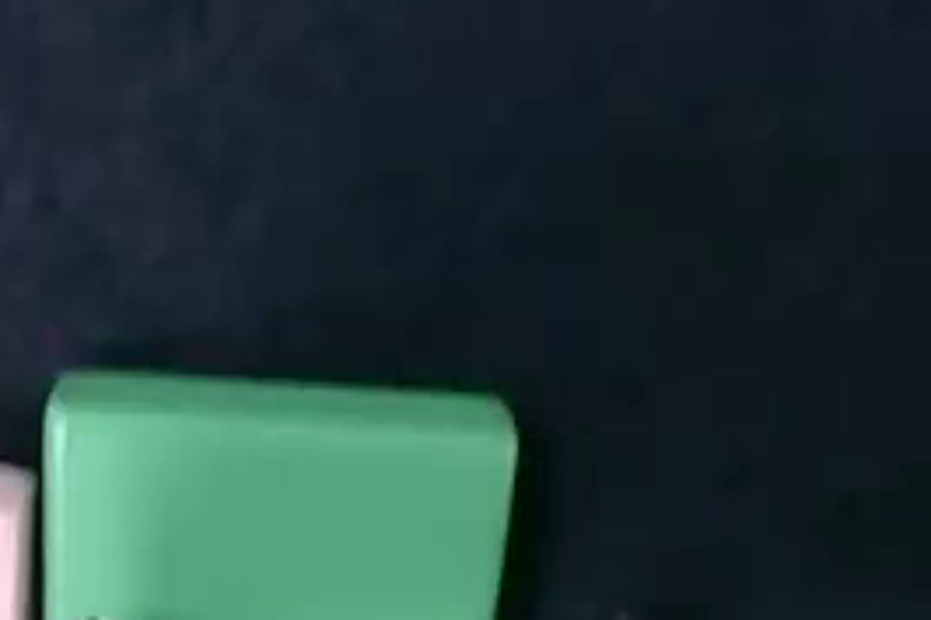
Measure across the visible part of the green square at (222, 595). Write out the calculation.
Real size ≈ 3.6 cm
Edge pixels: (48, 583), (491, 615)
Size in pixels = sqrt((491 - 48)^2 + (615 - 583)^2) = 444 px
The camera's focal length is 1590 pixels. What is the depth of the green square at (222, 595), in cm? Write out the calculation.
Distance = focal length * real size / size in pixels = 1590 * 3.6 / 444 = 12.9 cm
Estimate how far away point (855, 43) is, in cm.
11.4
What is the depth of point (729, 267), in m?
0.12
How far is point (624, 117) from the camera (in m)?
0.12
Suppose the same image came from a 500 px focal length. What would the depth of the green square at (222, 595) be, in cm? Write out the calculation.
Distance = focal length * real size / size in pixels = 500 * 3.6 / 444 = 4.1 cm
